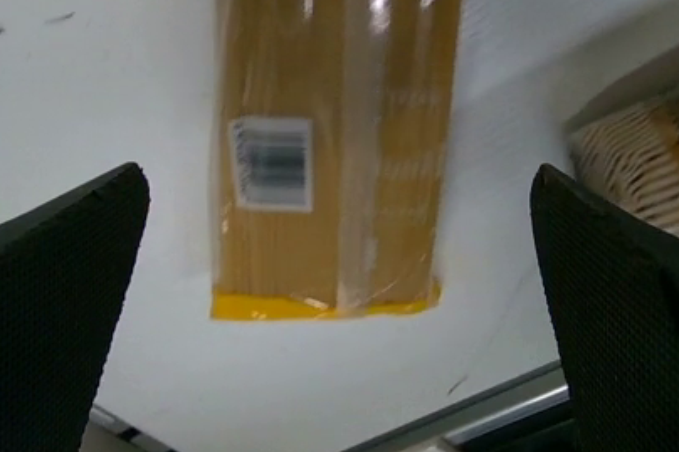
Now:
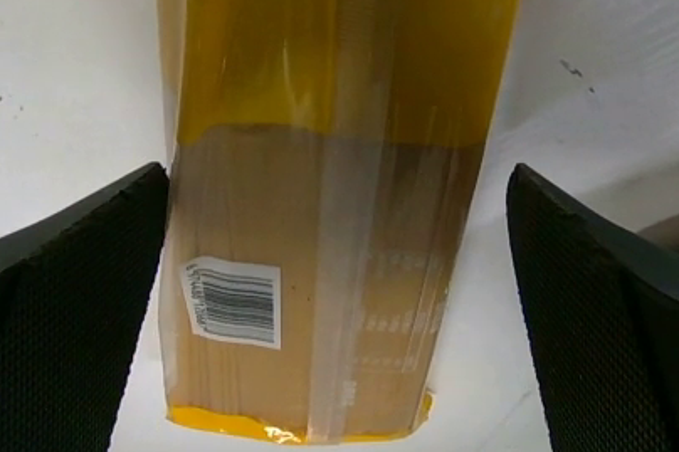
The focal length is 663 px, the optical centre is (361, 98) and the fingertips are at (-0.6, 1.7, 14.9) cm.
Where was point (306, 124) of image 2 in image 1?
out of view
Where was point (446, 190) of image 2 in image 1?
[436, 22]
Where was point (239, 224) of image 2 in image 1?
[277, 75]
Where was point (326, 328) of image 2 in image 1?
[350, 182]
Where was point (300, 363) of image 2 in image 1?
[328, 226]
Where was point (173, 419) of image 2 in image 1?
[218, 314]
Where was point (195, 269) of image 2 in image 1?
[240, 130]
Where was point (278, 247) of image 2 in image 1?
[309, 96]
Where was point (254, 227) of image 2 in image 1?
[291, 73]
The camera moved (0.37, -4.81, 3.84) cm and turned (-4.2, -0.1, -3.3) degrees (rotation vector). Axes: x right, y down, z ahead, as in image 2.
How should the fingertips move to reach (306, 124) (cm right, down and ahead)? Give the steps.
In image 1: out of view, so can't triangulate
Depth by eye ≈ 12.1 cm
Right of the camera = (x - centre x) · depth / focal length = (306 - 361) · 12.1 / 663 = -1.0 cm
Down from the camera = (y - centre y) · depth / focal length = (124 - 98) · 12.1 / 663 = 0.5 cm
Offset = (right, down, depth) - fingertips = (-1.0, 0.5, 12.1) - (-0.6, 1.7, 14.9) = (-0.4, -1.2, -2.8) cm
If I closed now, would that point be between the fingertips? no
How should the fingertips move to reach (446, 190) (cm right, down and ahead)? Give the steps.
In image 1: (436, 22)
Lens distortion: small
Without the rotation = (436, 22) rotated by (4.2, 0.1, 3.3) degrees = (444, -23)
Shift in y = -23 - 190 = -213 px
Pixels from centre = -23 - 98 = -121 px
Depth = (focal length · move down - pixels from centre · move ahead) / shift = (663 · (-4.81) - (-121) · 3.84) / (-213) = (-3189.03 - (-464.64)) / (-213) = -2724.39 / (-213) = 12.8 cm
Right of the camera = (x - centre x) · depth / focal length = (446 - 361) · 12.8 / 663 = 1.6 cm
Down from the camera = (y - centre y) · depth / focal length = (190 - 98) · 12.8 / 663 = 1.8 cm
Offset = (right, down, depth) - fingertips = (1.6, 1.8, 12.8) - (-0.6, 1.7, 14.9) = (2.2, 0.1, -2.1) cm
If I closed now, would that point be between the fingertips? maybe
